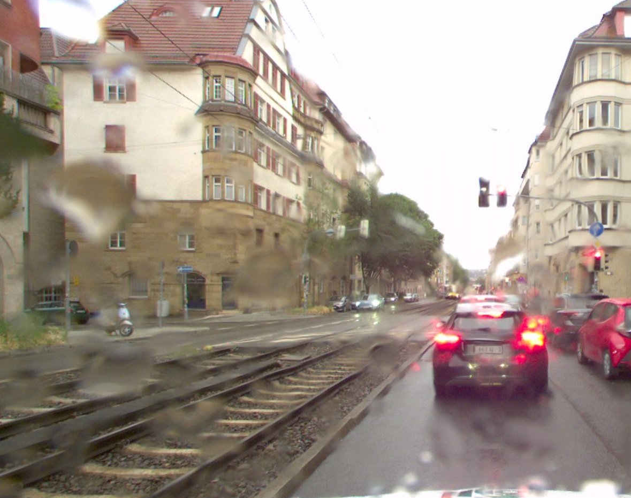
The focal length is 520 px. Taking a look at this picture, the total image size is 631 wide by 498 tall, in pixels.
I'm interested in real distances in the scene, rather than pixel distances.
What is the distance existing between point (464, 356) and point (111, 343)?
14107 millimetres

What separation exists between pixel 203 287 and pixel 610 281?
30.5 meters

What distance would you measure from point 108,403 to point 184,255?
1213 inches

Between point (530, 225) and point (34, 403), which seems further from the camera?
point (530, 225)

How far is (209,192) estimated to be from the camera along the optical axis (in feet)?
125

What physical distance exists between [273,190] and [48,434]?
3830 centimetres

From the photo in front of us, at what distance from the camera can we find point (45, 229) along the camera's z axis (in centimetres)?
4440

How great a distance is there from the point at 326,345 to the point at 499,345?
32.1 feet

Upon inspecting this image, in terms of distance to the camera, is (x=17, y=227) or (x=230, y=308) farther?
(x=230, y=308)

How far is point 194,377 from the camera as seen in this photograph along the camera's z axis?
1072 cm

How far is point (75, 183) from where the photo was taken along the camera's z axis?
136 ft

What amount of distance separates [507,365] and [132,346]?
43.5 ft

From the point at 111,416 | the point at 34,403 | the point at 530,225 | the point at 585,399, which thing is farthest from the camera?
the point at 530,225

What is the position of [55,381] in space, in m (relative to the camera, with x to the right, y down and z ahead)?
(-4.30, 2.35, 10.79)

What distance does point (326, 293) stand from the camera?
5722 centimetres

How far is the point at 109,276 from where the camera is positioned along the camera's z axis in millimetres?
40356

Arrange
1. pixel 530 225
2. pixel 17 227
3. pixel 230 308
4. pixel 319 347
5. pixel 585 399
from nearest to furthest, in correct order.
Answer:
pixel 585 399, pixel 319 347, pixel 17 227, pixel 230 308, pixel 530 225

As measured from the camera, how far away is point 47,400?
31.2 feet

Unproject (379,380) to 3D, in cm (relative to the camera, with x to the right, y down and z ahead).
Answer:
(111, 224, 896)

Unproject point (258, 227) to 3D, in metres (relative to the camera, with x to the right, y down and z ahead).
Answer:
(-3.60, -1.46, 41.23)

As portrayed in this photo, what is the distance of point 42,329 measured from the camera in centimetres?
1741

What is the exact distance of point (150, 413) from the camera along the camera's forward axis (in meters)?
7.81

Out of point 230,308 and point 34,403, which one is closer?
point 34,403
